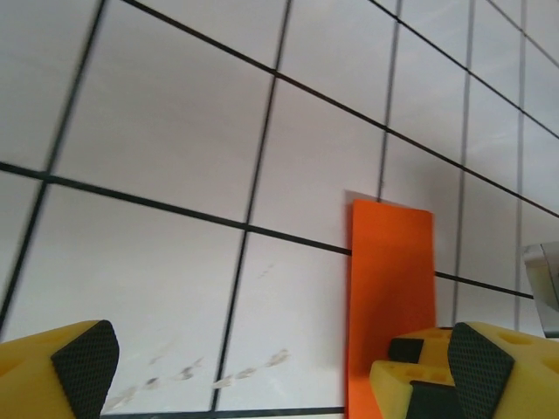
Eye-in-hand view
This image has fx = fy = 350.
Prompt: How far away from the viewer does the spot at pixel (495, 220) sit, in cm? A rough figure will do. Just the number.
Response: 33

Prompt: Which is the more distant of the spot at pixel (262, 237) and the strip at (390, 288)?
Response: strip at (390, 288)

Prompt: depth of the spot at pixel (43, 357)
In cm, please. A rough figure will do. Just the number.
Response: 7

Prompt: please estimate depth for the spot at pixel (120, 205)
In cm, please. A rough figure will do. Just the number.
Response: 17

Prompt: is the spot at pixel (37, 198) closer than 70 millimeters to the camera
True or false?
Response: false

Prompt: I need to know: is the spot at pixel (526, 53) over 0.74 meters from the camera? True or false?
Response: false

